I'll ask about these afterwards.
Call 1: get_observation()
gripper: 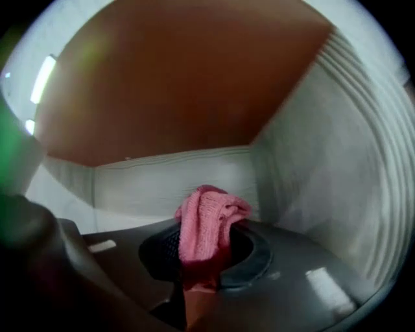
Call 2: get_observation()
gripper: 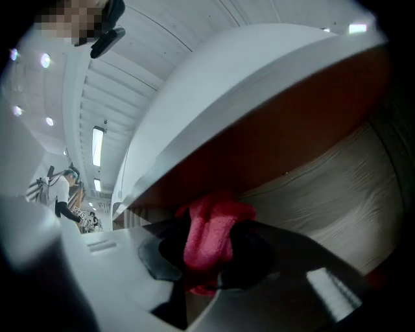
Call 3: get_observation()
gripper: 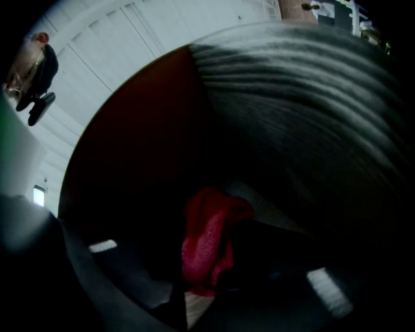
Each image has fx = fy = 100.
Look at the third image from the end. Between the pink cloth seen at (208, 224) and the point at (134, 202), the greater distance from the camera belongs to the point at (134, 202).
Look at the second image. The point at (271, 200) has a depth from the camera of 4.5 in.
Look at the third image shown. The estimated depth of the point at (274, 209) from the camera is 4.0 in.
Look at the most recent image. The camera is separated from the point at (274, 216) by 3.9 in.
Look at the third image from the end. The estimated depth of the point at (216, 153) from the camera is 5.0 in.
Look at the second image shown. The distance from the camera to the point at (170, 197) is 2.5 in.
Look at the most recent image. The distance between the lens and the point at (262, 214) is 4.1 in.
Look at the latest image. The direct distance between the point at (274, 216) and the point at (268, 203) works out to 0.7 in.
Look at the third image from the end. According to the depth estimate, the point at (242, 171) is 4.8 in from the camera.
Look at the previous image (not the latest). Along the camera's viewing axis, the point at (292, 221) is 3.5 in out.
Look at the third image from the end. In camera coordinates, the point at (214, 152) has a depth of 5.0 in.
